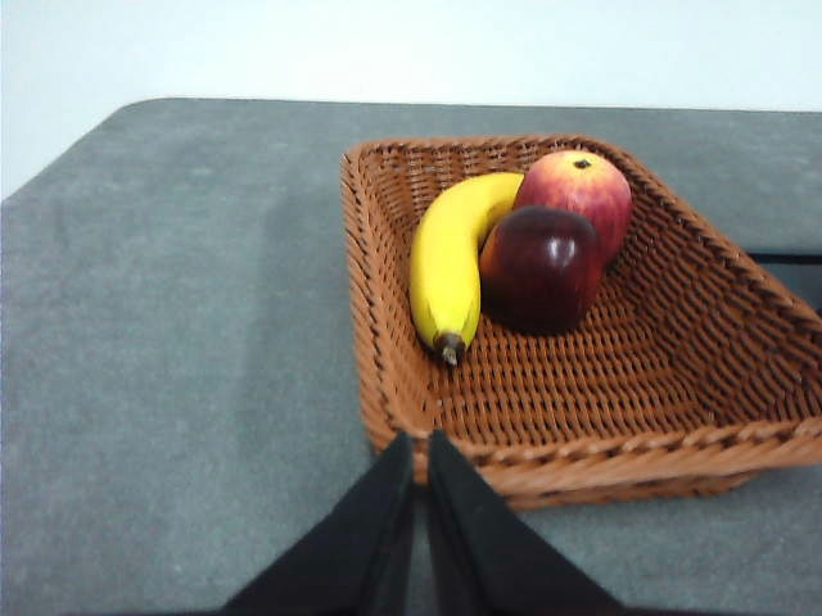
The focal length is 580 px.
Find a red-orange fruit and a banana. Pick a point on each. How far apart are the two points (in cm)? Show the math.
Red-orange fruit: at (578, 193), depth ≈ 32.5 cm
Banana: at (450, 257), depth ≈ 30.9 cm
Offset across the image ≈ 8.1 cm
Depth offset = 32.5 − 30.9 = 1.6 cm
Straight-line distance = √(offset across the image² + depth offset²) = √(8.1² + 1.6²) = 8.3 cm
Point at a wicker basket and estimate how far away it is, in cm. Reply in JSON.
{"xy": [617, 425], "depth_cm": 26.8}
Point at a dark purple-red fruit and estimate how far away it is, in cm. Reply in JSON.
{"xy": [542, 266], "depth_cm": 28.8}
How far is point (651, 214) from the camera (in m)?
0.350
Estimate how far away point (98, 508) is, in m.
0.236
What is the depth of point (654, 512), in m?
0.241
